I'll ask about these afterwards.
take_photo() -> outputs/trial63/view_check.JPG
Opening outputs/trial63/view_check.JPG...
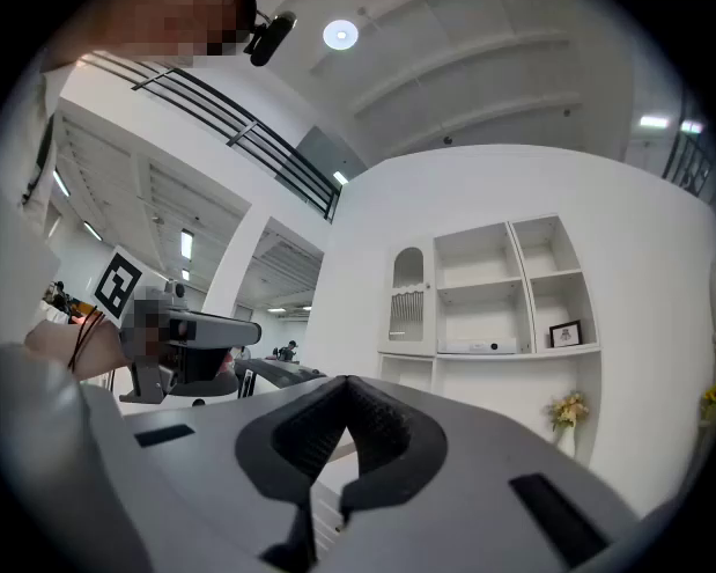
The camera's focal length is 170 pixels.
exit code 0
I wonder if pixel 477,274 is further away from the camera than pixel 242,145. No.
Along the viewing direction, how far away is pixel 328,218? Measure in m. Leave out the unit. 2.40
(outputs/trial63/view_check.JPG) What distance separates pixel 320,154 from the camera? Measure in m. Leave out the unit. 3.15
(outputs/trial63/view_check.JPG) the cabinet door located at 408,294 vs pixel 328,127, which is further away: pixel 328,127
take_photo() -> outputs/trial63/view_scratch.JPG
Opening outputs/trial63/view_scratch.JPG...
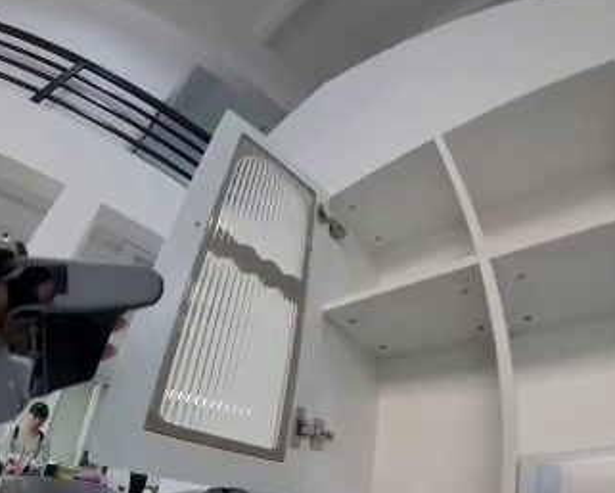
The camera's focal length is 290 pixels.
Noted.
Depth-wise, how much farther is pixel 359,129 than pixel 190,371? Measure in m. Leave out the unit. 1.11
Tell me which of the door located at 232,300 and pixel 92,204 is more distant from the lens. pixel 92,204
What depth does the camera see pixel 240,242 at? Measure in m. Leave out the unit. 0.44
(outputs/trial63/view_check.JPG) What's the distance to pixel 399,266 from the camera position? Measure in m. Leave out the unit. 0.99
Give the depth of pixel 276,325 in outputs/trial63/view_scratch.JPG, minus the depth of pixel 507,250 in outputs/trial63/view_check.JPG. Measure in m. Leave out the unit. -0.33
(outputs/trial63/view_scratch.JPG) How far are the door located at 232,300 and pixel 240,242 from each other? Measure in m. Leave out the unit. 0.10
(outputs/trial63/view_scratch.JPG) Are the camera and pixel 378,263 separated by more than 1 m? No.
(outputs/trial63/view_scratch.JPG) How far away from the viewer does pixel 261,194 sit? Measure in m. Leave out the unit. 0.54
